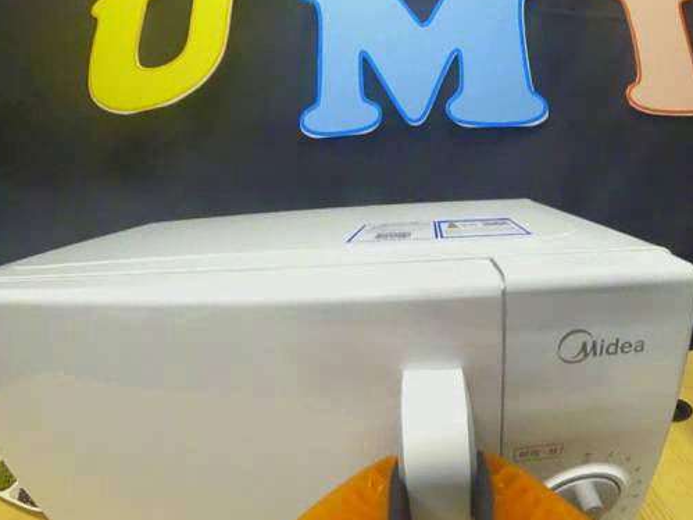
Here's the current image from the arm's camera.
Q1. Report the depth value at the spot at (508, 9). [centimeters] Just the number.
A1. 50.6

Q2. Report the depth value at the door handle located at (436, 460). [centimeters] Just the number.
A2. 11.1

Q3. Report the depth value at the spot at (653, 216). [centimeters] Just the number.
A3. 49.6

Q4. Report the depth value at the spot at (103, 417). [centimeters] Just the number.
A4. 16.2

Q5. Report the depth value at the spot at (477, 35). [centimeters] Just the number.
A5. 52.0

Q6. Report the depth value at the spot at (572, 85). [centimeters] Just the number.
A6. 50.3

